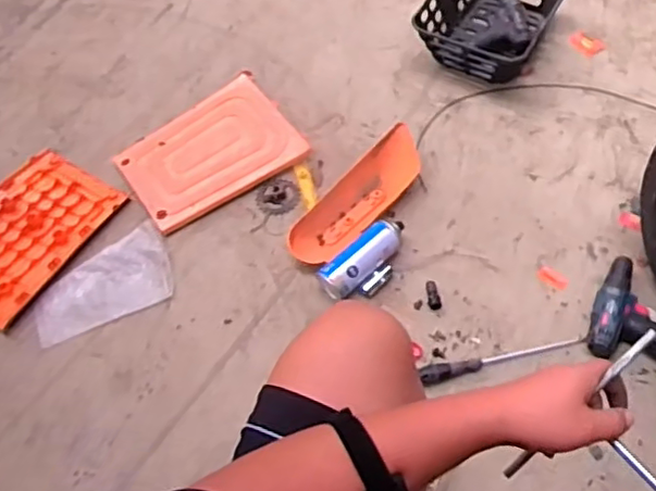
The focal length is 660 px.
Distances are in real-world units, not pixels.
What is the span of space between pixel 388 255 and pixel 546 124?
49.4 centimetres

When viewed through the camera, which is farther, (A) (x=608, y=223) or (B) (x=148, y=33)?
(B) (x=148, y=33)

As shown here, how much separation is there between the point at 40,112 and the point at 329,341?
1146 mm

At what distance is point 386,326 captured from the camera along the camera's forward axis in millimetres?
618

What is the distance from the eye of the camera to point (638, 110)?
4.436ft

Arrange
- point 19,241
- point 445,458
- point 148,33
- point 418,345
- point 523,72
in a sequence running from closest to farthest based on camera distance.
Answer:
point 445,458 → point 418,345 → point 19,241 → point 523,72 → point 148,33

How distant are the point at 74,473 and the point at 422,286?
635mm

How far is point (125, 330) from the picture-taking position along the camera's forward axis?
48.37 inches

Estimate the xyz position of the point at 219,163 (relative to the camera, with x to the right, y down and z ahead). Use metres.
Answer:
(-0.216, -0.170, 1.394)

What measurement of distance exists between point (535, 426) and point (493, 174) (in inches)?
34.76

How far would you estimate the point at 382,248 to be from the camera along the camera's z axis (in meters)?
1.20

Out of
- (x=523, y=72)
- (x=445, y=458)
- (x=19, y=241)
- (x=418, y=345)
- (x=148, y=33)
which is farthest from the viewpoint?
(x=148, y=33)

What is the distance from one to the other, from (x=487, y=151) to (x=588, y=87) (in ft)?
1.00

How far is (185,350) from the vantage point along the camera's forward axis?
1184mm

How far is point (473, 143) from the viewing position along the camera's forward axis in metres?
1.38

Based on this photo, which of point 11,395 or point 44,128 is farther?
point 44,128

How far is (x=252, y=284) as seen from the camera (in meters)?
1.24

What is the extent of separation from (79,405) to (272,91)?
75.9 centimetres

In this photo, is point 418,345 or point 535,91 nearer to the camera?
point 418,345

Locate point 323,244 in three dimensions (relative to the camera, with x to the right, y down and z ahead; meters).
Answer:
(-0.003, -0.002, 1.262)

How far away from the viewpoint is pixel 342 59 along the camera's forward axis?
1.52 metres

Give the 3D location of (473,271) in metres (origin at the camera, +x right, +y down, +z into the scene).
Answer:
(0.276, 0.048, 1.208)

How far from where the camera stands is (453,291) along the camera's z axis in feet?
3.87
